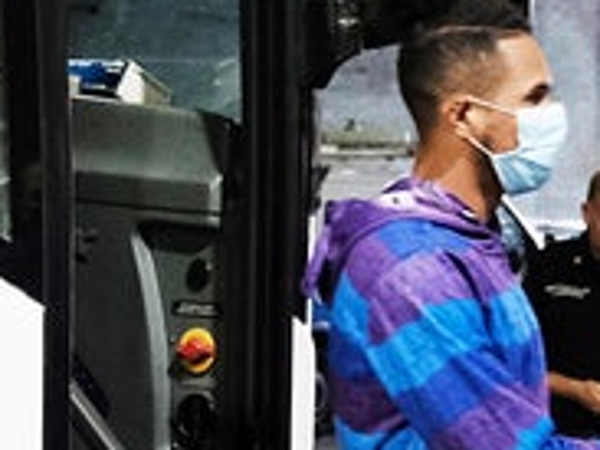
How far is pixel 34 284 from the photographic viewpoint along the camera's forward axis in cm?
257

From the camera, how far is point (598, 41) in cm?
2409

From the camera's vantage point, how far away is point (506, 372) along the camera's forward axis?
324cm

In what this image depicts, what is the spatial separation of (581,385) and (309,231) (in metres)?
3.39

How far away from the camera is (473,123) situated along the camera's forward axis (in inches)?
138

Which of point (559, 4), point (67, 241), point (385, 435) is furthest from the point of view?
point (559, 4)

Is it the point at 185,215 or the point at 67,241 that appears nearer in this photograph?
the point at 67,241

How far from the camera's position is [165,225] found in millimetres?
3569

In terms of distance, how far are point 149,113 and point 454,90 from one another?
49cm

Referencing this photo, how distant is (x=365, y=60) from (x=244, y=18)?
57.6 ft

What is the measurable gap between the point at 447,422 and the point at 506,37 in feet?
2.34

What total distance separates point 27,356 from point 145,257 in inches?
40.7

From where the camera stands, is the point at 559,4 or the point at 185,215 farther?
the point at 559,4

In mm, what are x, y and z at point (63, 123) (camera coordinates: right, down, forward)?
(-282, -121, 2659)

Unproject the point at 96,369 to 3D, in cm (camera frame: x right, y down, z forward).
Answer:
(-33, 24, 363)

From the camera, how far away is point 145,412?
3587mm

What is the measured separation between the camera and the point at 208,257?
139 inches

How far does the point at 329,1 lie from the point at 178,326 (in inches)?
22.6

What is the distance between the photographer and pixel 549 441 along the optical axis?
127 inches

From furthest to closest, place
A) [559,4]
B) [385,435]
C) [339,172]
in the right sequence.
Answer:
[559,4]
[339,172]
[385,435]

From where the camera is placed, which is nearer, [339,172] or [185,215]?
[185,215]

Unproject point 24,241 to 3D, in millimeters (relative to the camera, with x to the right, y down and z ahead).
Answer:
(-320, 19, 2584)

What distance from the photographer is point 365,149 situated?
18603 mm
